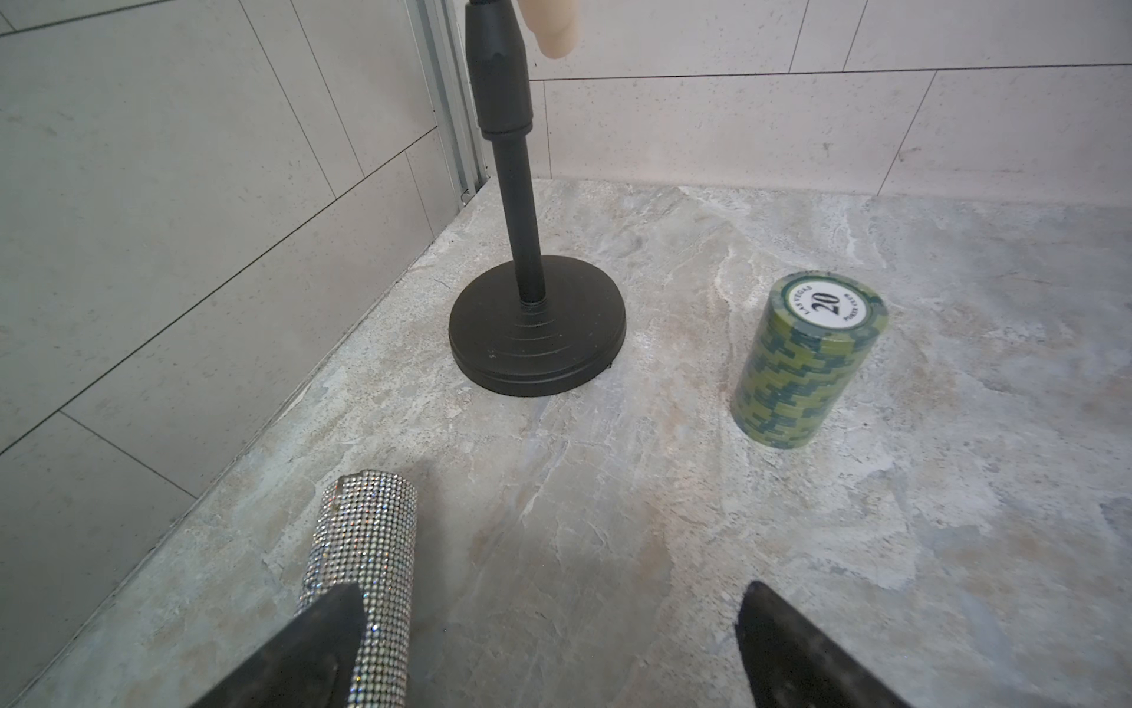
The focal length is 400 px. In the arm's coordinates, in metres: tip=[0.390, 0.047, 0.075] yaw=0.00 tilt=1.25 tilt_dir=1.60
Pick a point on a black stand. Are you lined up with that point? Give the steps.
Black stand: pixel (536, 325)
Where the gripper would land if lowered vertically: (569, 658)
Offset right in the image ≈ -0.014 m
Offset up in the image ≈ 0.153 m
Image right, in the arm's axes = (cos(yaw), sin(yaw)) = (cos(0.00), sin(0.00)) = (1.000, 0.000)
Image up, in the arm's axes = (-sin(yaw), cos(yaw)) = (0.000, 1.000)
Move = offset right × image right + offset up × image up = -0.014 × (1.000, 0.000) + 0.153 × (0.000, 1.000) = (-0.014, 0.153) m
Goal = tip + move = (0.390, 0.047) + (-0.014, 0.153) = (0.376, 0.200) m
Length of the move = √((-0.014)² + 0.153²) = 0.154 m
Lined up (within 0.02 m)? 0.154 ≥ 0.02, so no
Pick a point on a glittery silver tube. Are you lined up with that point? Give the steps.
Glittery silver tube: pixel (367, 517)
Where the gripper would land if lowered vertically: (569, 658)
Offset right in the image ≈ -0.074 m
Offset up in the image ≈ 0.038 m
Image right, in the arm's axes = (cos(yaw), sin(yaw)) = (cos(0.00), sin(0.00)) = (1.000, 0.000)
Image up, in the arm's axes = (-sin(yaw), cos(yaw)) = (0.000, 1.000)
Move = offset right × image right + offset up × image up = -0.074 × (1.000, 0.000) + 0.038 × (0.000, 1.000) = (-0.074, 0.038) m
Goal = tip + move = (0.390, 0.047) + (-0.074, 0.038) = (0.316, 0.085) m
Length of the move = √((-0.074)² + 0.038²) = 0.083 m
Lined up (within 0.02 m)? 0.083 ≥ 0.02, so no
